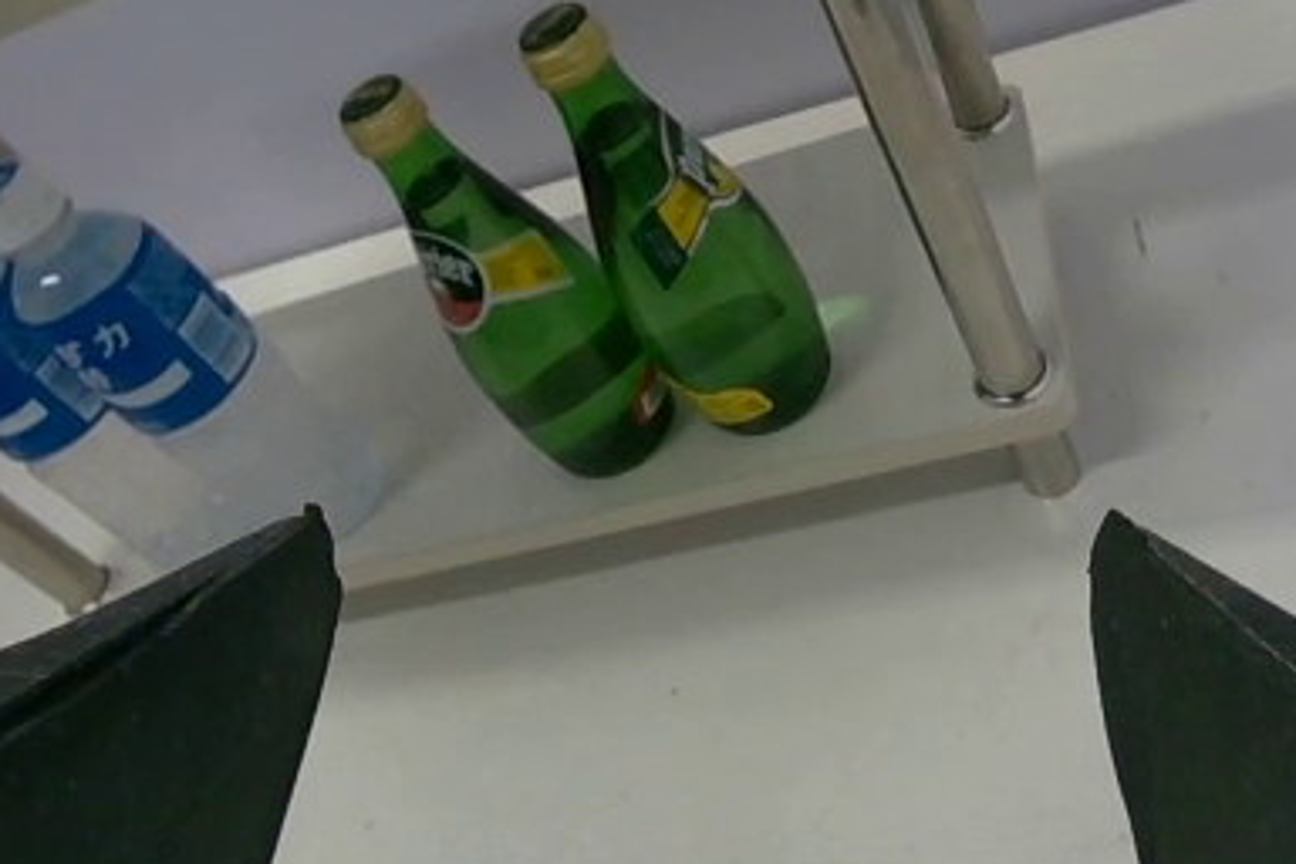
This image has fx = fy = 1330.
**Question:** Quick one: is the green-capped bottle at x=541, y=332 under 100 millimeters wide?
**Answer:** yes

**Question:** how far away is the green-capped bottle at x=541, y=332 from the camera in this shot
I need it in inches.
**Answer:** 19.6

